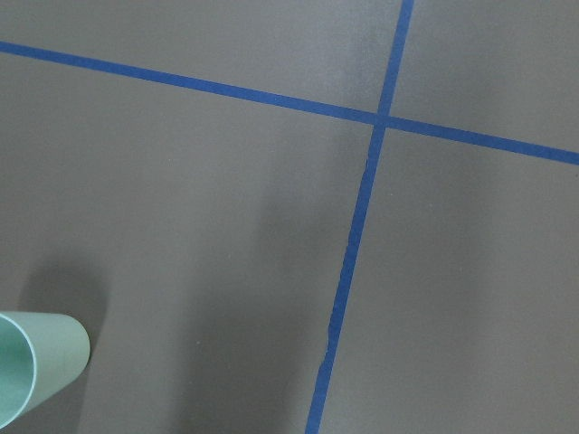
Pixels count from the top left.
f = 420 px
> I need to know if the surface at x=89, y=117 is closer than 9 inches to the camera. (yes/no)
no
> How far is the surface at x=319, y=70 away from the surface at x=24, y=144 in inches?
10.8 inches
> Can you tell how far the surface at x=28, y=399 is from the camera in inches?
10.2 inches
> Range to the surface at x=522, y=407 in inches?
12.5 inches
